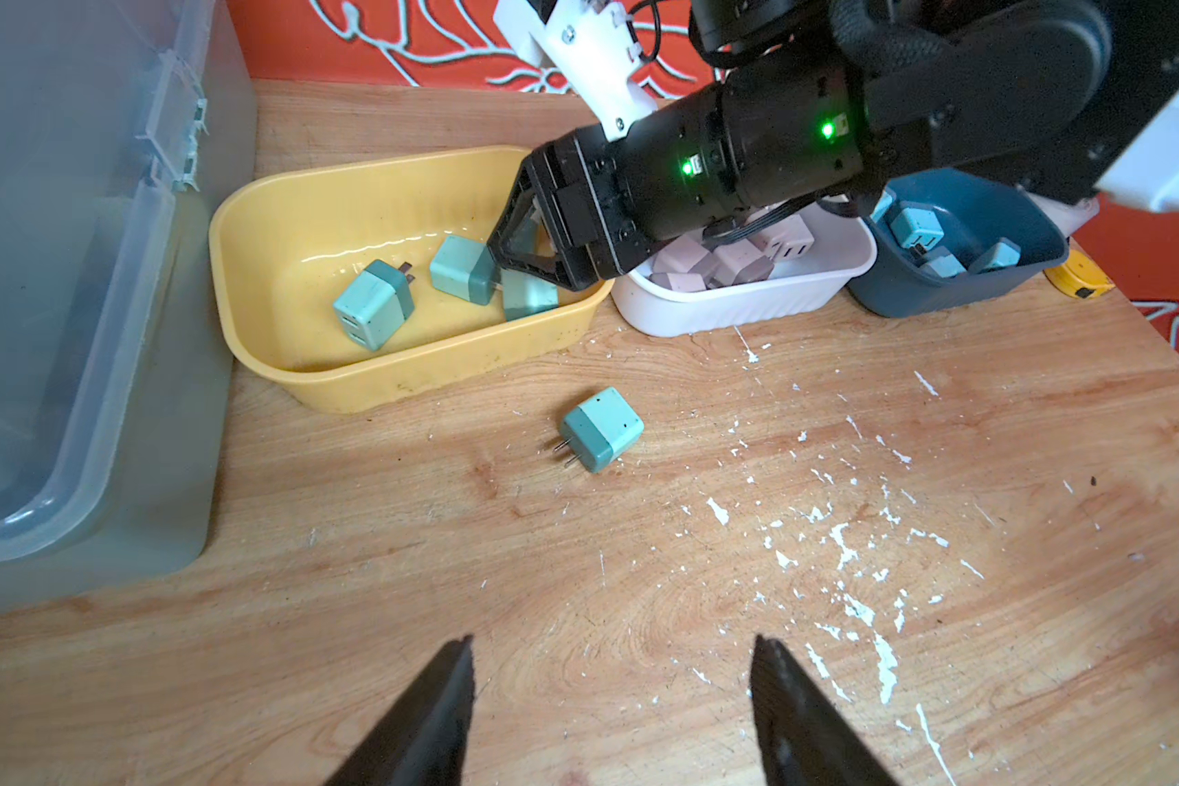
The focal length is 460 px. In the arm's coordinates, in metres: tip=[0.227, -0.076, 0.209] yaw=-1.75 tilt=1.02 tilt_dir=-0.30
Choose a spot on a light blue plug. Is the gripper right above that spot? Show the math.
Light blue plug: at (602, 427)
Where the gripper would land: (543, 681)
Error right in the image: about 0.029 m
Error up in the image: about 0.140 m
Image right, in the arm's axes = (cos(yaw), sin(yaw)) = (cos(-1.75), sin(-1.75)) = (-0.178, -0.984)
Image up, in the arm's axes = (-sin(yaw), cos(yaw)) = (0.984, -0.178)
Move = error right * image right + error up * image up = 0.029 * (-0.178, -0.984) + 0.140 * (0.984, -0.178) = (0.133, -0.053) m
Target = tip + move = (0.227, -0.076) + (0.133, -0.053) = (0.360, -0.129) m
Length of the move = sqrt(0.133^2 + (-0.053)^2) = 0.143 m
Lined up (within 0.02 m)? 0.143 >= 0.02, so no
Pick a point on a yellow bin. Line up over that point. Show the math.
Yellow bin: at (299, 230)
Where the gripper would land: (543, 681)
Error right in the image: about -0.198 m
Error up in the image: about 0.270 m
Image right, in the arm's axes = (cos(yaw), sin(yaw)) = (cos(-1.75), sin(-1.75)) = (-0.178, -0.984)
Image up, in the arm's axes = (-sin(yaw), cos(yaw)) = (0.984, -0.178)
Move = error right * image right + error up * image up = -0.198 * (-0.178, -0.984) + 0.270 * (0.984, -0.178) = (0.301, 0.147) m
Target = tip + move = (0.227, -0.076) + (0.301, 0.147) = (0.528, 0.071) m
Length of the move = sqrt(0.301^2 + 0.147^2) = 0.335 m
Already lined up (within 0.02 m)? 0.335 >= 0.02, so no
